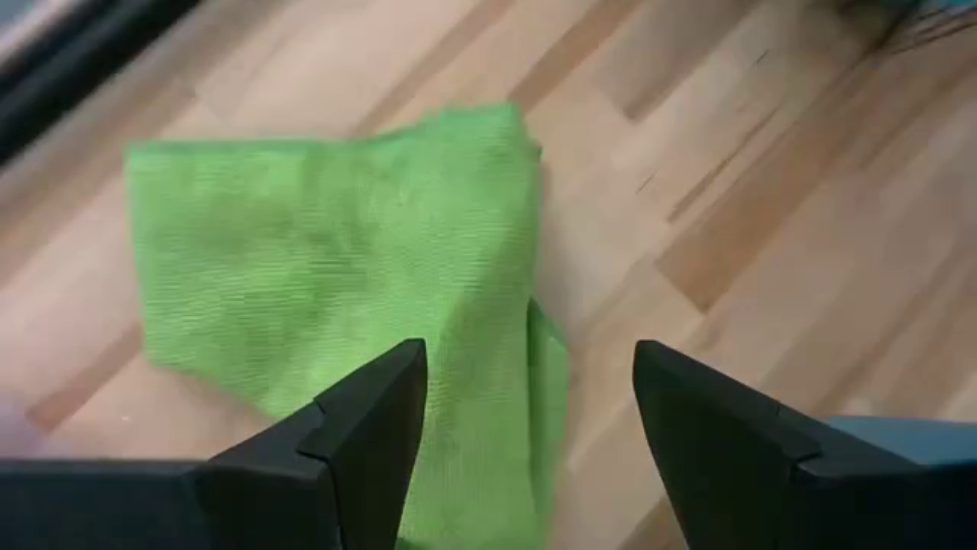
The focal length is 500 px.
Q1. How far off is the green towel seen at <330, 249> from whoever took this picture? Report lengths in inches.
A1. 8.4 inches

Q2. How far to the left or right of where the gripper is pointing is the green towel seen at <330, 249>? Report lengths in inches.
A2. left 3.1 inches

